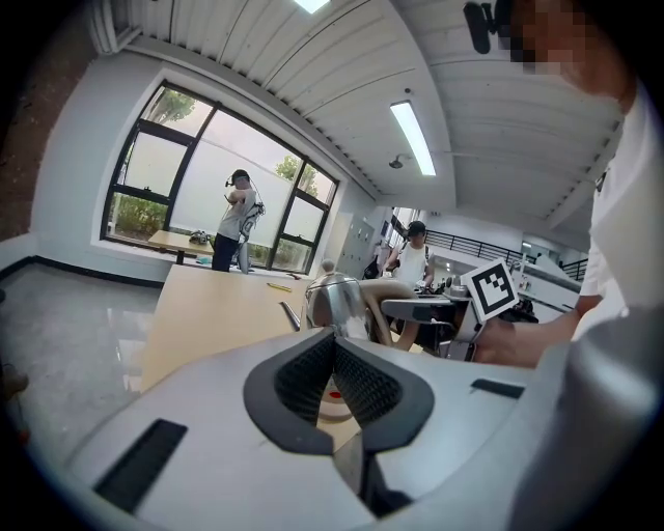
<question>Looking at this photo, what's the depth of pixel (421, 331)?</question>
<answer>about 0.222 metres</answer>
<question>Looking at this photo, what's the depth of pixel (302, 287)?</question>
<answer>about 1.128 metres</answer>
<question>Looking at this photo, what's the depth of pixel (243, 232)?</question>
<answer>about 1.510 metres</answer>
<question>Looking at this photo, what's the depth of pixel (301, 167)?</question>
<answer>about 2.524 metres</answer>
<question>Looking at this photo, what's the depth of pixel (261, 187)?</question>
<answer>about 2.248 metres</answer>
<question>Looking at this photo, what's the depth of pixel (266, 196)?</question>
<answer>about 2.341 metres</answer>
